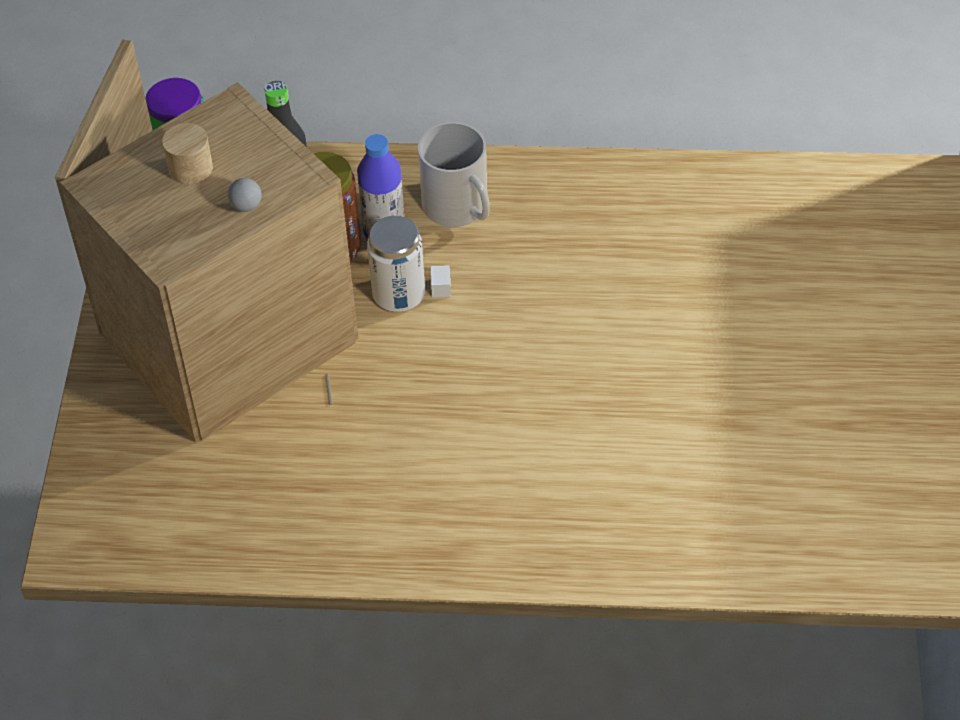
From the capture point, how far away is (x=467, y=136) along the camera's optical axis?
2696mm

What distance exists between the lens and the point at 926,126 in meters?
3.678

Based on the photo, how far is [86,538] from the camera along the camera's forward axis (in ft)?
7.964

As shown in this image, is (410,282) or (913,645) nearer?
(410,282)

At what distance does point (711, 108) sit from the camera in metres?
3.718

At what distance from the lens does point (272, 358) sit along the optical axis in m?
2.498

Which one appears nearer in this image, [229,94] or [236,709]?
[229,94]

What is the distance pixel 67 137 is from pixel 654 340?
1.549m

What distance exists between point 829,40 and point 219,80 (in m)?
1.175

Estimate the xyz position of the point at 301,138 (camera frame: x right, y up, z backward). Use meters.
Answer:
(-0.236, 0.293, -2.625)

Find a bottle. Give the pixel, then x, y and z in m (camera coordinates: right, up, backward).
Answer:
(379, 183), at (-0.132, 0.232, -2.605)

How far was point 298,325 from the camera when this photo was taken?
248.9 cm

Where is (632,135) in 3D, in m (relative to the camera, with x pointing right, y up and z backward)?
(0.283, 0.417, -3.681)

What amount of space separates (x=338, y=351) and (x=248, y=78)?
4.400 feet

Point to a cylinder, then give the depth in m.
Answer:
(187, 153), 2.322 m

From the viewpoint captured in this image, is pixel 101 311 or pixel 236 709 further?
pixel 236 709

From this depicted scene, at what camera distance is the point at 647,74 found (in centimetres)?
377.6

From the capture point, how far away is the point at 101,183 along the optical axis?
2.364m

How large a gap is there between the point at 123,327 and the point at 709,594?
801mm
